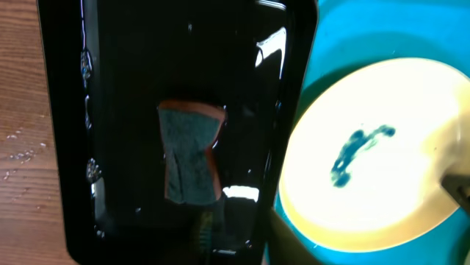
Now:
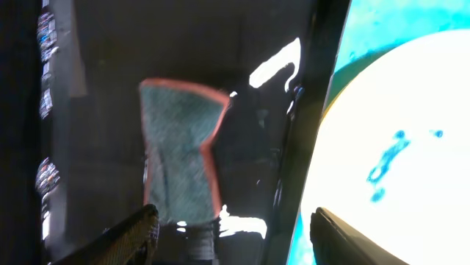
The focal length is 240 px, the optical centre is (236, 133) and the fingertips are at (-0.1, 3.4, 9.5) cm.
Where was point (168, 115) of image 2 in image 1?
[179, 130]
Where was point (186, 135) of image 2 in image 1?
[193, 144]
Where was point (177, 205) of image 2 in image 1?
[188, 192]
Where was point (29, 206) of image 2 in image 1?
[84, 191]
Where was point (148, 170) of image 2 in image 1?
[167, 167]
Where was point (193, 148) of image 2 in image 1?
[198, 152]
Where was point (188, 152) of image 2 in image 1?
[194, 155]
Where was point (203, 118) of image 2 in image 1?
[205, 131]
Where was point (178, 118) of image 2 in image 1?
[187, 132]
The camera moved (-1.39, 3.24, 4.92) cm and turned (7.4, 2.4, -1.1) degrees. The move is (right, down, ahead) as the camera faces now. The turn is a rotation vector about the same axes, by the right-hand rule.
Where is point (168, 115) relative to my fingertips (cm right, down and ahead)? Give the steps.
Same point in image 1: (179, 130)
Lens distortion: small
Corrected for the turn = (179, 130) rotated by (-7.4, -2.4, 1.1) degrees = (168, 160)
Shift in y = 160 − 115 = 45 px
Pixels from centre = 160 − 133 = 27 px
Depth = (focal length × move down − pixels from centre × move ahead) / shift = (240 × 3.24 − 27 × 4.92) / 45 = (777.6 − 132.84) / 45 = 644.76 / 45 = 14.3 cm
Right of the camera = (x − centre x) × depth / focal length = (168 − 236) × 14.3 / 240 = -4.1 cm
Down from the camera = (y − centre y) × depth / focal length = (115 − 133) × 14.3 / 240 = -1.1 cm
Offset = (right, down, depth) − fingertips = (-4.1, -1.1, 14.3) − (-0.1, 3.4, 9.5) = (-4.0, -4.5, 4.8) cm
Between the fingers? no
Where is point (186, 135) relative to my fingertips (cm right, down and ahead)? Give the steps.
Same point in image 1: (193, 144)
Lens distortion: small
Corrected for the turn = (193, 144) rotated by (-7.4, -2.4, 1.1) degrees = (181, 175)
Shift in y = 175 − 135 = 40 px
Pixels from centre = 175 − 133 = 42 px
Depth = (focal length × move down − pixels from centre × move ahead) / shift = (240 × 3.24 − 42 × 4.92) / 40 = (777.6 − 206.64) / 40 = 570.96 / 40 = 14.3 cm
Right of the camera = (x − centre x) × depth / focal length = (186 − 236) × 14.3 / 240 = -3.0 cm
Down from the camera = (y − centre y) × depth / focal length = (135 − 133) × 14.3 / 240 = 0.1 cm
Offset = (right, down, depth) − fingertips = (-3.0, 0.1, 14.3) − (-0.1, 3.4, 9.5) = (-2.9, -3.3, 4.8) cm
Between the fingers? no
